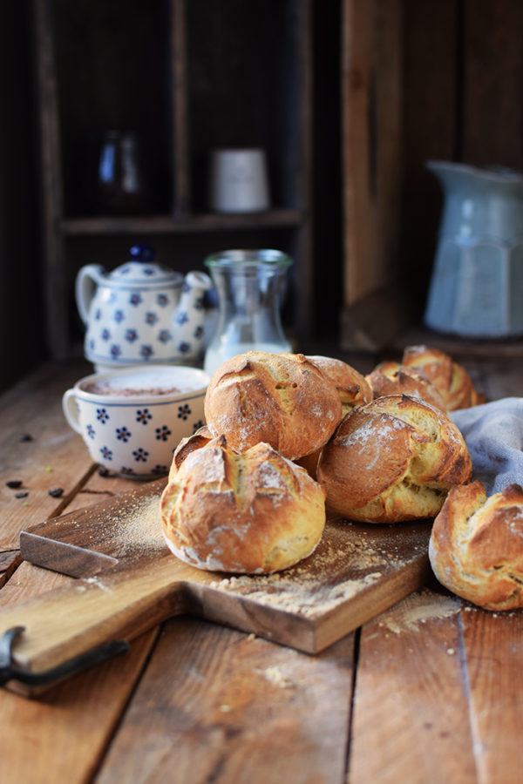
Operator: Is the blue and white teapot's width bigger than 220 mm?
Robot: no
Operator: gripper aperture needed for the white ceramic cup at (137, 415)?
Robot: Roughly 88 mm.
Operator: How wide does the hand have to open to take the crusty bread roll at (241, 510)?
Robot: My estimate is 105 mm.
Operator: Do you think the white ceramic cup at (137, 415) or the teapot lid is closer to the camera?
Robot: Going with the white ceramic cup.
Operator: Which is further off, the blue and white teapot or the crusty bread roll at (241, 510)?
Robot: Probably the blue and white teapot.
